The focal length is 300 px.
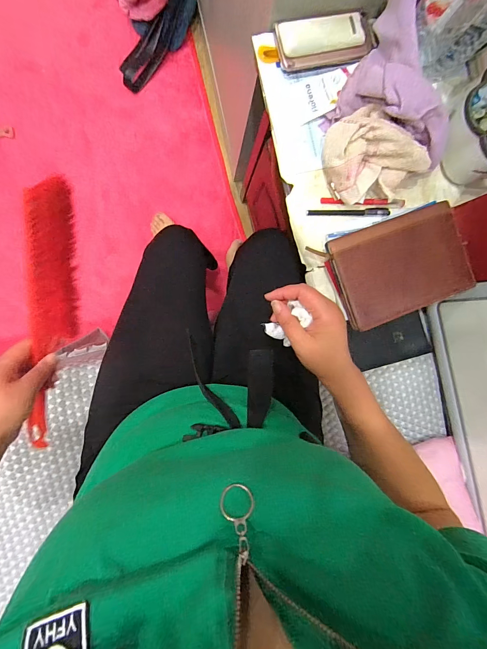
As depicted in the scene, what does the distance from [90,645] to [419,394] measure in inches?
25.26

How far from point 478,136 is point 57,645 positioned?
0.669 m

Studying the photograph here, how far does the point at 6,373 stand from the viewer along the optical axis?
1.198 feet

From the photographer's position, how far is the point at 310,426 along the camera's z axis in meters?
0.513

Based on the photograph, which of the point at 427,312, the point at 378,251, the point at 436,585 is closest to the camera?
the point at 436,585

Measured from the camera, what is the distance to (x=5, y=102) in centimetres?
95.8

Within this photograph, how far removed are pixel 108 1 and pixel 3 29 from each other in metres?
0.362

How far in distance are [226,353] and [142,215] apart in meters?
0.729

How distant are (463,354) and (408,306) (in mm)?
182

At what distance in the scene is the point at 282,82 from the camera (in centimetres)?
46.5

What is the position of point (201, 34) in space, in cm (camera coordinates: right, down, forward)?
(-14.2, -98.6, 97.4)

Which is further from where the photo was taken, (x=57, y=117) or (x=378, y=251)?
(x=57, y=117)

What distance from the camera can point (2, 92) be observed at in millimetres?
957

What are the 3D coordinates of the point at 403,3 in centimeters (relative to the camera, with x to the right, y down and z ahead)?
(21.5, -43.0, 38.1)

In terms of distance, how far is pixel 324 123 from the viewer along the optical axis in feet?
1.539

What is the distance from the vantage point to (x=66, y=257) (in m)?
0.389

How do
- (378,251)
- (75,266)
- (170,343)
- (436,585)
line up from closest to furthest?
(436,585) < (75,266) < (378,251) < (170,343)

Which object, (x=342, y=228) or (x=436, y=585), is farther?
(x=342, y=228)

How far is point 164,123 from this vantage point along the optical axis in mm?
1003

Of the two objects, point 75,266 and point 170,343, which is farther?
point 170,343

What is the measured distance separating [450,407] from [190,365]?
523 mm

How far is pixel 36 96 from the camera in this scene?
3.151ft

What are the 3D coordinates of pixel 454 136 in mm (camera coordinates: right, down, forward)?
(332, -297, 456)
